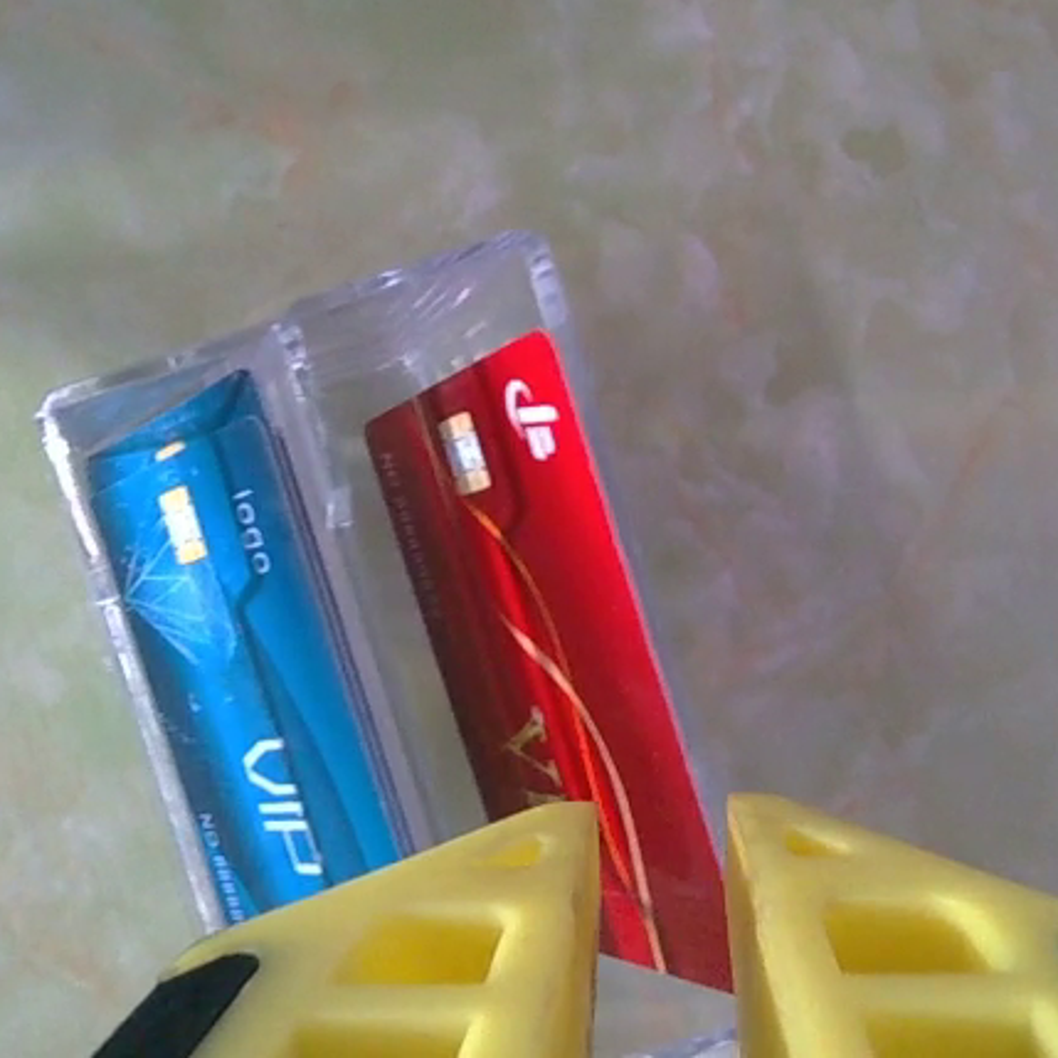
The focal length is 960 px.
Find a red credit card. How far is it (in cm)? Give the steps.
Position in the image: (521, 578)
Edges: (454, 378), (650, 965)
Apparent size = √((650 − 454)² + (965 − 378)²) = 619 px
Physical size ≈ 7.8 cm
Depth = focal length × physical size / apparent size = 960 × 7.8 / 619 = 12.1 cm
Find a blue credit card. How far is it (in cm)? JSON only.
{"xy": [191, 496], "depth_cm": 13.6}
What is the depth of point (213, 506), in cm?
13.3
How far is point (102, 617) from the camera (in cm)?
16.3
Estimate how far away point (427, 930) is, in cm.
7.1
